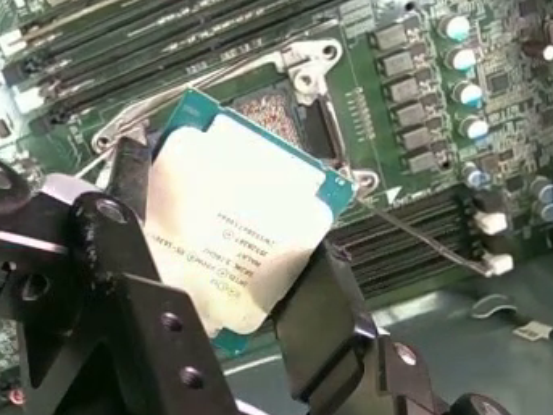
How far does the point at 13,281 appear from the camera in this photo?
0.098 meters

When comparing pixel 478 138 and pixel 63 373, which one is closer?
pixel 63 373

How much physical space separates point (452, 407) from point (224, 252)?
5.8 centimetres

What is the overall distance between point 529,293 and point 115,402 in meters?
0.247

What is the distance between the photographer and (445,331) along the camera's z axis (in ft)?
0.939

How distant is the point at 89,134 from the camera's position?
25.2cm

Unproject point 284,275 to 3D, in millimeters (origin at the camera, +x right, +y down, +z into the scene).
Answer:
(2, 16, 150)

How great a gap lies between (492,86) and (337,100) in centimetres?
6.1

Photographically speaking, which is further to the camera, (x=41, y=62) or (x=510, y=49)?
(x=510, y=49)

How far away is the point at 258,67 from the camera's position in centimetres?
25.1

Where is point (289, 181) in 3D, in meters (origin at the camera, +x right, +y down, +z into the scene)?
(0.003, -0.006, 0.144)

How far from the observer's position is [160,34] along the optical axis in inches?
9.41

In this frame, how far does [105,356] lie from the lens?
0.085m

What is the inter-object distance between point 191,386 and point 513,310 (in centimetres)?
23.2

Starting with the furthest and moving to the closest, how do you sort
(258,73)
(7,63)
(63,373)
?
(258,73) → (7,63) → (63,373)

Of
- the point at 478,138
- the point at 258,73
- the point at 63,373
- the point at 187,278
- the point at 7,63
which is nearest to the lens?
the point at 63,373

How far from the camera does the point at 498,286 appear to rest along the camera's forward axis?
0.296 metres

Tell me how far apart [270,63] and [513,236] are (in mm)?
135

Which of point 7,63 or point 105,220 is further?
point 7,63

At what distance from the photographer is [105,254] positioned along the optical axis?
96mm

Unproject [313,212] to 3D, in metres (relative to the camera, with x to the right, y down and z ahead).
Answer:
(0.008, 0.001, 0.147)

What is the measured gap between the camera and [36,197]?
0.366 ft
